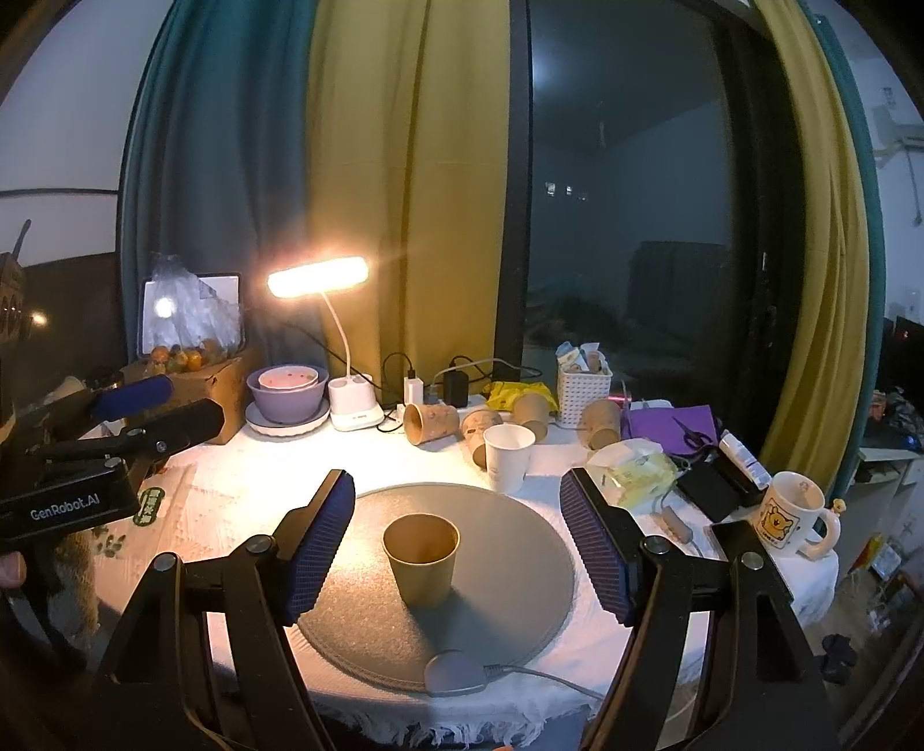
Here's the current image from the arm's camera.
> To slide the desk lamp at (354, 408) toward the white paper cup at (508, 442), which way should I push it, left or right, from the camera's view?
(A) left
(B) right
B
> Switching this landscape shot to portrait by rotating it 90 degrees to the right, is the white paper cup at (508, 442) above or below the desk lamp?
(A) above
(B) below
B
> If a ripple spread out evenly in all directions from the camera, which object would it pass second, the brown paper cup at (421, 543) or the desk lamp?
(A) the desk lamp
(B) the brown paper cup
A
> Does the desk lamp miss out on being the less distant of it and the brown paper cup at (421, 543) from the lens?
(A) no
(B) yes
B
